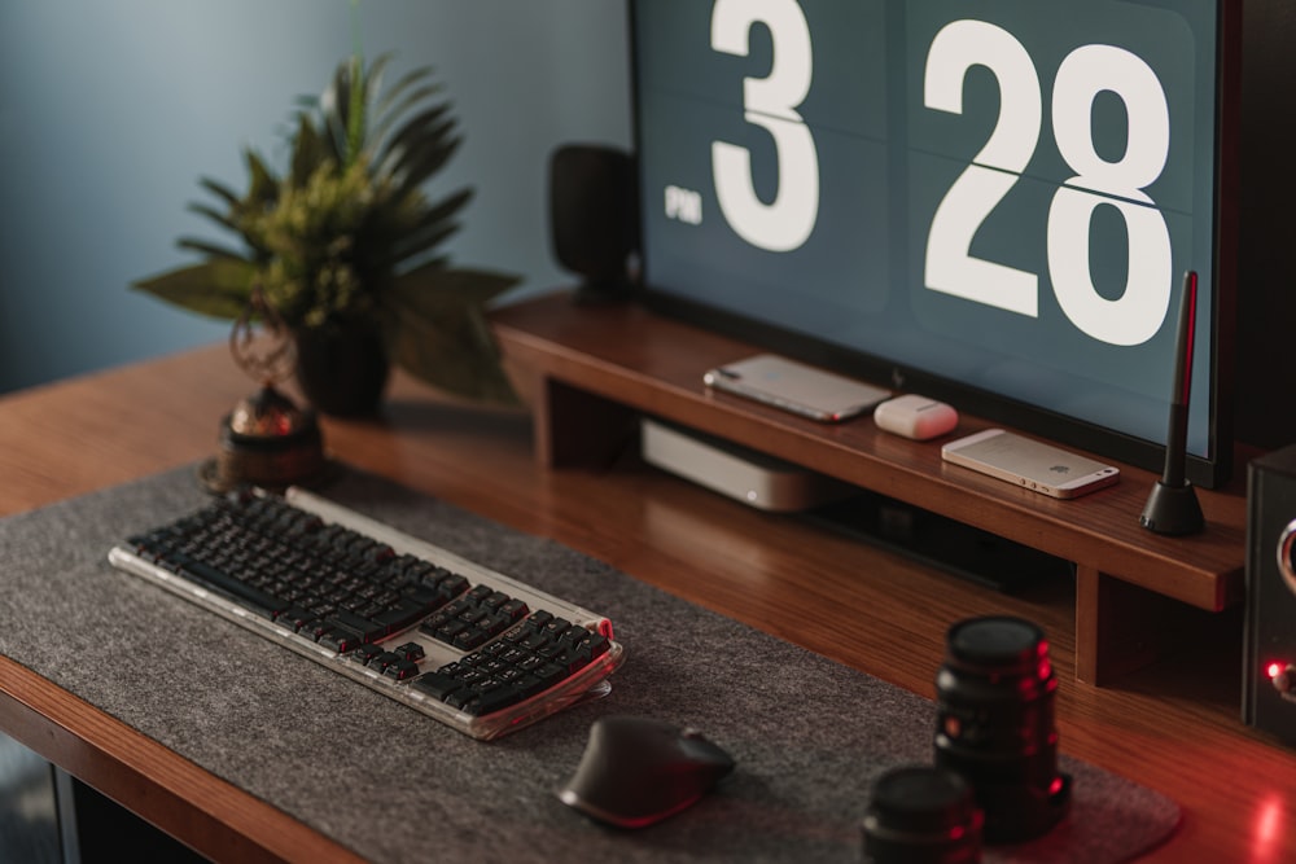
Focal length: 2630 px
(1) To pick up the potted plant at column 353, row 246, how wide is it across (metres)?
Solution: 0.27
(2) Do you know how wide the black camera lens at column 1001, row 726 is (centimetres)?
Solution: 7
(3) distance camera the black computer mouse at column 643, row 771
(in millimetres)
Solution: 1495
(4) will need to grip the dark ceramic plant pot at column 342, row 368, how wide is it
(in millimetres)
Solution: 82
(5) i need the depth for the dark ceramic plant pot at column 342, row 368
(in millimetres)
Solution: 2076
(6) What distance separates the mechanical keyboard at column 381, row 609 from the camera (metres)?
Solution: 1.70
